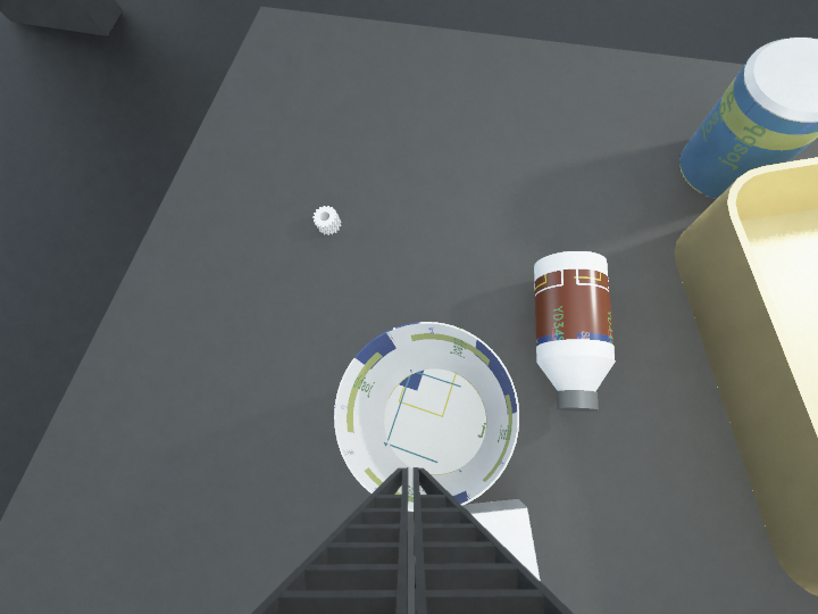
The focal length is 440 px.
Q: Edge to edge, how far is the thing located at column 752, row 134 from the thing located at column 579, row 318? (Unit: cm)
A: around 12.6 centimetres
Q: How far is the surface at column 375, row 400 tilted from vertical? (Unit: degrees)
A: around 15°
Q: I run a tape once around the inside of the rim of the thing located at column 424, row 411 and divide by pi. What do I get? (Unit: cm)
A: around 11.6 centimetres
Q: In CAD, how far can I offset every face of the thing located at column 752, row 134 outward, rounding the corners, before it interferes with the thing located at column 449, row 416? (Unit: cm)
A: around 25.9 centimetres
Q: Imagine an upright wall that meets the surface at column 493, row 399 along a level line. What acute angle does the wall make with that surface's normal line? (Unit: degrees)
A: around 77°
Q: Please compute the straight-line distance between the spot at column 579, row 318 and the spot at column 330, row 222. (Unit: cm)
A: around 24.5 centimetres
